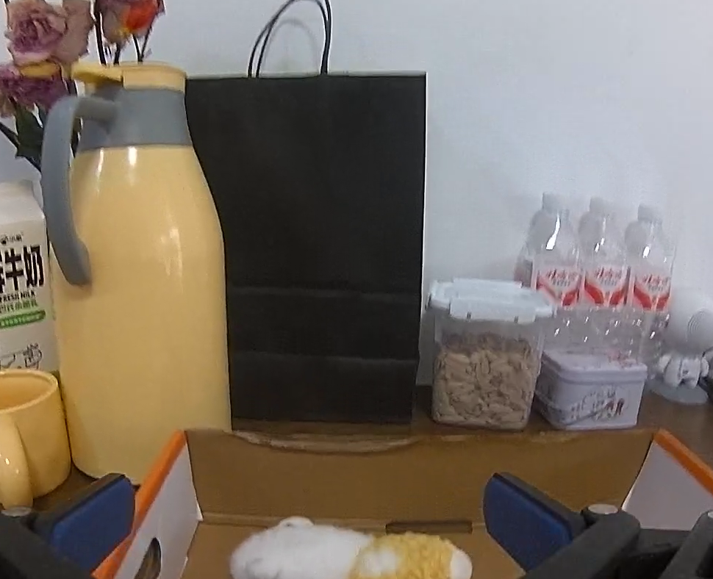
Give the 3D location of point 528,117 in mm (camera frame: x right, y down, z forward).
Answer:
(197, -198, 584)

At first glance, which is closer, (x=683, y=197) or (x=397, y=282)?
(x=397, y=282)

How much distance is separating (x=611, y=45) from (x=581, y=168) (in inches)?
6.45

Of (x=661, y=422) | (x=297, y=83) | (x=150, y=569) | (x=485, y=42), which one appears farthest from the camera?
(x=485, y=42)

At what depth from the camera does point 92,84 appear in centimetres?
33.3

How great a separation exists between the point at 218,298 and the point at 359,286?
13.8cm

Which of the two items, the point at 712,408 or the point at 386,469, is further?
the point at 712,408

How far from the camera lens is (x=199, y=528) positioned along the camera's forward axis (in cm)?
32.5

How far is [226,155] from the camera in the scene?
1.605 ft

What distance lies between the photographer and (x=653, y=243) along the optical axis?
0.58m

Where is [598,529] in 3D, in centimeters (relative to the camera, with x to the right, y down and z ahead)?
(4.5, 4.2, 8.5)

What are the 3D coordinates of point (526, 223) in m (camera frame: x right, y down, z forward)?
(0.195, -0.077, 0.608)

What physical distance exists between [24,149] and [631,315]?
664 mm

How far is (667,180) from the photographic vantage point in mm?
599

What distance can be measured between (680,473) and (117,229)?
0.41m

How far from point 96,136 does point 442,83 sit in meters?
0.38

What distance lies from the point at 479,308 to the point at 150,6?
1.204ft

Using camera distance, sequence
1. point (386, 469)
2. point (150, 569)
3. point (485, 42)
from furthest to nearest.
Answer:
point (485, 42), point (386, 469), point (150, 569)

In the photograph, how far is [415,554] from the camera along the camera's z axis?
9.10 inches

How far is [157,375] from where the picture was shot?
14.47 inches

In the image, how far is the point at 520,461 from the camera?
0.33 meters

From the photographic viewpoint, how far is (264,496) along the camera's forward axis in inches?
13.15
